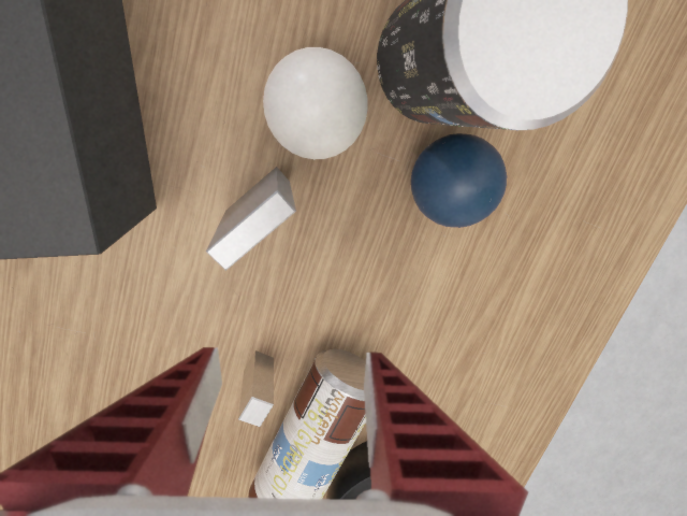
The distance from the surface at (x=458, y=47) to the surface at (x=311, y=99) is 3 inches.
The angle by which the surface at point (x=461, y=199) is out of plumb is 68°.
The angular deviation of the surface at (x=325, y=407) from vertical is 58°.
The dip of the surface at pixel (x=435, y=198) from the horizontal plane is 51°.
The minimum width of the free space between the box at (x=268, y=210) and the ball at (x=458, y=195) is 3 inches.
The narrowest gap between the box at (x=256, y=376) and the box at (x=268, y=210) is 4 inches.
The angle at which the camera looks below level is 68°.
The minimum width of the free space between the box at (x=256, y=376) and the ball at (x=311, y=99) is 6 inches.
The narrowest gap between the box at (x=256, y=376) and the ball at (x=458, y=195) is 6 inches.
